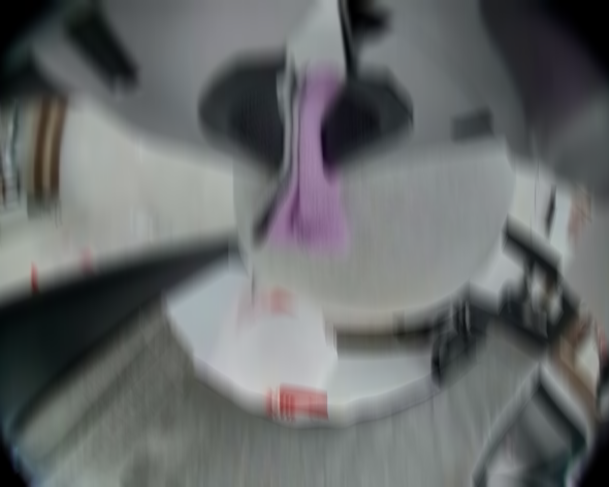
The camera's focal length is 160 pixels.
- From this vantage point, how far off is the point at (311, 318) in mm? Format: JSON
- {"estimate_mm": 425}
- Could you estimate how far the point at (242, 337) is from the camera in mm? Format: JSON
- {"estimate_mm": 365}
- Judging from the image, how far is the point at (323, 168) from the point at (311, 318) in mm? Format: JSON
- {"estimate_mm": 423}
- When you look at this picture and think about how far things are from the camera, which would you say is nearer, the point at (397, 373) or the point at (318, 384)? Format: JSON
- {"estimate": "point at (318, 384)"}
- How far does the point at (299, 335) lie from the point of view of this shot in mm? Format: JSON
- {"estimate_mm": 345}
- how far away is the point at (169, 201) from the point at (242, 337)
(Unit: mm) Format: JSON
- {"estimate_mm": 650}
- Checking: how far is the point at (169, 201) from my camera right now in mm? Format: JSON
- {"estimate_mm": 559}
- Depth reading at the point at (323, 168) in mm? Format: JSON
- {"estimate_mm": 96}
